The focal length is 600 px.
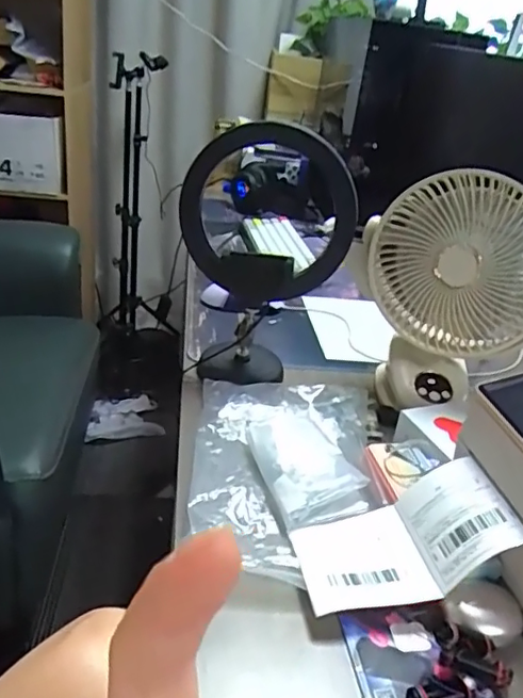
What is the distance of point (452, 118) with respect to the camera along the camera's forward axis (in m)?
1.456

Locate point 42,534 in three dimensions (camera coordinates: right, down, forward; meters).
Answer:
(-0.383, 0.323, 1.051)

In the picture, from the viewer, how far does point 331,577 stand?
0.475 meters

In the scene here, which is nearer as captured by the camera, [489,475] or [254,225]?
[489,475]

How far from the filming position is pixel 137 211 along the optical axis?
1955 millimetres

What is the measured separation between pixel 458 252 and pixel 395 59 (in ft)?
2.841

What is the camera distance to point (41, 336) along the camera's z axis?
1500 millimetres

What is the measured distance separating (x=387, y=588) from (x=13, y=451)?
0.786 meters

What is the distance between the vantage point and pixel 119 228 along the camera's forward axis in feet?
5.506

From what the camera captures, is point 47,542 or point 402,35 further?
point 402,35

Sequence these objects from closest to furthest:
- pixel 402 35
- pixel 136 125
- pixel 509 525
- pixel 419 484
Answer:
pixel 509 525 < pixel 419 484 < pixel 402 35 < pixel 136 125

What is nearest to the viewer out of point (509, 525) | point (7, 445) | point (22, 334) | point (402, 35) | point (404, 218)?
point (509, 525)

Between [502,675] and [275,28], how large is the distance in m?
2.065

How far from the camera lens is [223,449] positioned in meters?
0.627

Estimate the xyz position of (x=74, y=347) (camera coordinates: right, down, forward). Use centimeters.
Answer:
(-46.1, -0.3, 148.2)

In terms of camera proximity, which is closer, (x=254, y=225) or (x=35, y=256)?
(x=254, y=225)

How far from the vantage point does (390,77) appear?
52.98 inches

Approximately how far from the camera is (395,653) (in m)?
0.442

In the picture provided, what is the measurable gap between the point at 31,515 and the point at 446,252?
0.816 meters

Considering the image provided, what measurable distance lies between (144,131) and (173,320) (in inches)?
23.23

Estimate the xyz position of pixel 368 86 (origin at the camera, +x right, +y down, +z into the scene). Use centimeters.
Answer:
(24.4, -59.9, 137.1)

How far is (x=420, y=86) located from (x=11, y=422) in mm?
1130

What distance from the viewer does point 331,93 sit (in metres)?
1.605
